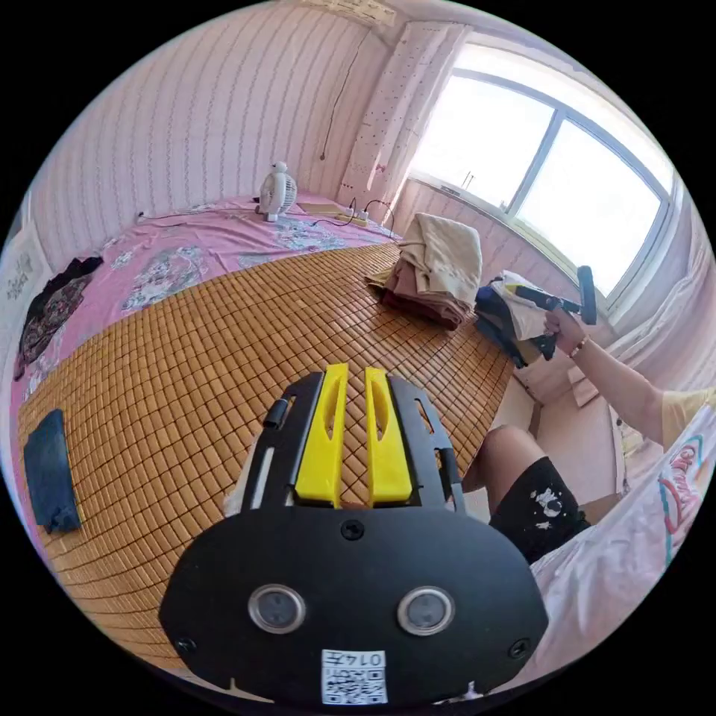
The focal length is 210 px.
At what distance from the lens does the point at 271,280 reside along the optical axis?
0.64 m

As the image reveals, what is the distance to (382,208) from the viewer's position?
177.3 cm

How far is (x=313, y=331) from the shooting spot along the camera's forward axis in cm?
53.9

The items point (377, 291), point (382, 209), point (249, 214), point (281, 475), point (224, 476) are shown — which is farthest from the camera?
point (382, 209)

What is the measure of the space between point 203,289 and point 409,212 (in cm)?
201.7

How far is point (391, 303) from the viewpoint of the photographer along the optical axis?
666 millimetres

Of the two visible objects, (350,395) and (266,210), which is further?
(266,210)

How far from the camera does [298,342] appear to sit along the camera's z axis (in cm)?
50.5

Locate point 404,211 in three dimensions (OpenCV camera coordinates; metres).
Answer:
(0.431, -1.561, 1.772)

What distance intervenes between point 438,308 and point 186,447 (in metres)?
0.71

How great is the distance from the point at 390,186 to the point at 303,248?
62.53 inches

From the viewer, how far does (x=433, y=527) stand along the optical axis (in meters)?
0.05

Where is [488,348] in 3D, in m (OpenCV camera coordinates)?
(0.480, -0.064, 0.714)

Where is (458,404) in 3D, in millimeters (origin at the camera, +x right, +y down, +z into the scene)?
(249, 101, 504)

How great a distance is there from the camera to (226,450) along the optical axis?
30.6 cm

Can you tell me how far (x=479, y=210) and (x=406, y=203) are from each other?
2.420 feet

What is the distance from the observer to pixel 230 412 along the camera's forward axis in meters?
0.35

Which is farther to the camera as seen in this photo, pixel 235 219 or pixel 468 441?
pixel 235 219

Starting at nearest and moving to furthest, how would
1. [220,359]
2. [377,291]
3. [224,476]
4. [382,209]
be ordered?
[224,476] < [220,359] < [377,291] < [382,209]

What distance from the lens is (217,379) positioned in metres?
0.38

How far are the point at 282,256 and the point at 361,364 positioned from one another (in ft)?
2.03

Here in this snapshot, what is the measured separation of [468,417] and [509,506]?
24.4 cm

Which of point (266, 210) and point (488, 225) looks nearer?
point (266, 210)
